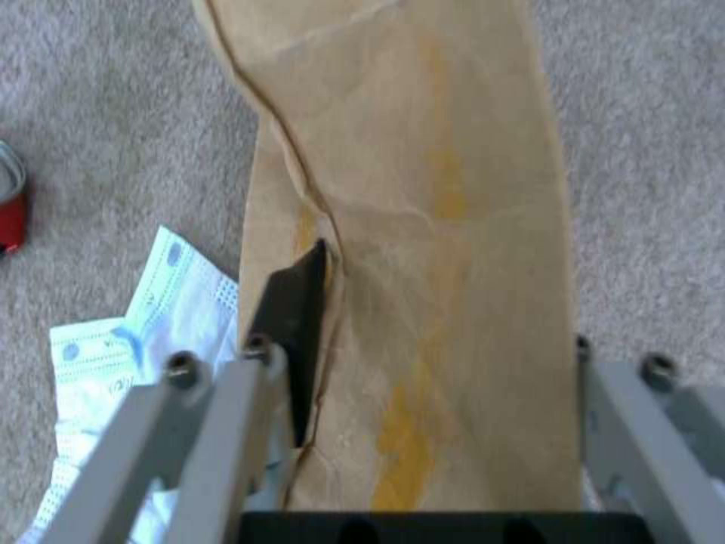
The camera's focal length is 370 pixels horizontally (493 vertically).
> distance from camera to the spot at x=596, y=187? Tell me briefly.
It's about 5.3 in away.
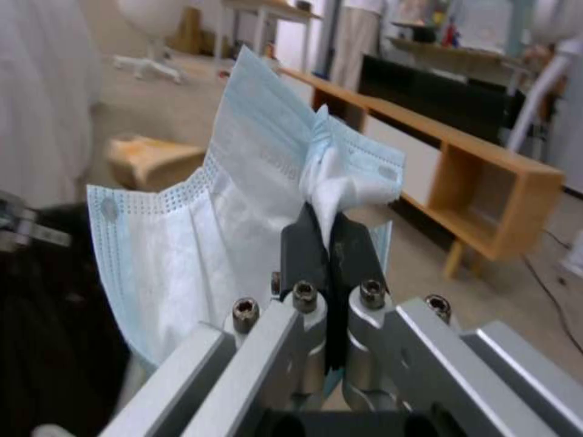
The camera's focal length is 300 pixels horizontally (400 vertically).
> distance from camera to the spot at x=1, y=91? Tell me briefly.
It's about 21.5 in away.
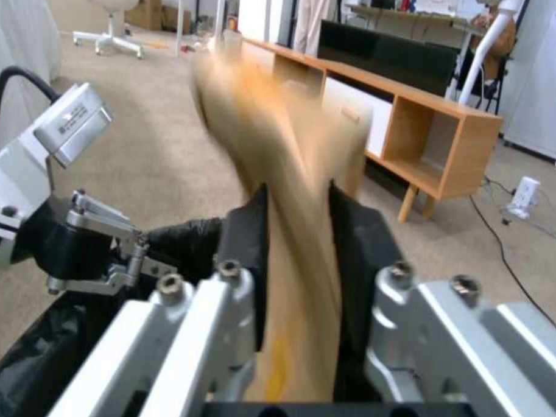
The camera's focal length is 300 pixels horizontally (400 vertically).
> distance from camera to the spot at x=287, y=210? Tell me briefly.
It's about 5.0 in away.
